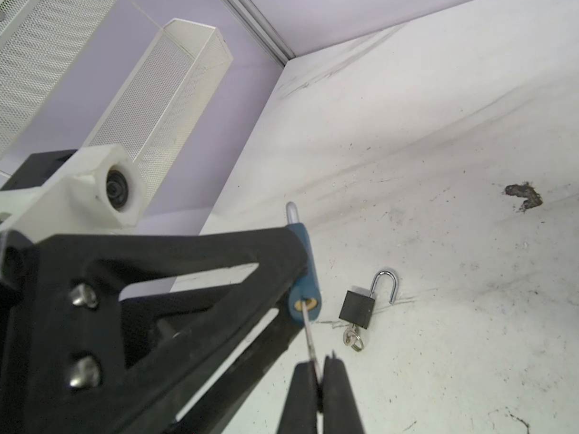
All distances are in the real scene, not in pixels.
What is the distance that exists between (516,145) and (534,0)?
0.189m

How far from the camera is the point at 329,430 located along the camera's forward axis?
0.229ft

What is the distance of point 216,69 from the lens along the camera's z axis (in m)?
0.519

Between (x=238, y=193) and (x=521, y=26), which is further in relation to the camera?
(x=238, y=193)

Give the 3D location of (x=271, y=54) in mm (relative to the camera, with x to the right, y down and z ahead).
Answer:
(-40, -359, 735)

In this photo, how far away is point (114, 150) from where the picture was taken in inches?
6.37

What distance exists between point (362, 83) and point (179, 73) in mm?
324

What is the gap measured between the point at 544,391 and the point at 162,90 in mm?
619

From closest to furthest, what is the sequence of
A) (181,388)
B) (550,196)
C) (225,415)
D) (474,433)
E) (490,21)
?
(181,388)
(225,415)
(474,433)
(550,196)
(490,21)

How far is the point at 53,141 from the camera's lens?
0.520 m

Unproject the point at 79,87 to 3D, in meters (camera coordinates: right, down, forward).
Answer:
(-0.330, -0.194, 0.526)

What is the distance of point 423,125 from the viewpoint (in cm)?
37.3

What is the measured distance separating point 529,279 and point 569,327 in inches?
1.53

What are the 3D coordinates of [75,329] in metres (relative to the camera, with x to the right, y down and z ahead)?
(-0.054, 0.026, 0.088)

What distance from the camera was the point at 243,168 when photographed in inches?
25.10

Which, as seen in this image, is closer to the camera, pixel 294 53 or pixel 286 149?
pixel 286 149

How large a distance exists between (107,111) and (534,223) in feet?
1.976

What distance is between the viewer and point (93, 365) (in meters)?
0.086

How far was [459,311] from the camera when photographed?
10.51 inches

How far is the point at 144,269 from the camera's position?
0.106m

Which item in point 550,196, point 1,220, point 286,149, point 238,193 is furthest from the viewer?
point 238,193

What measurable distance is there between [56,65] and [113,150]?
1.202 feet
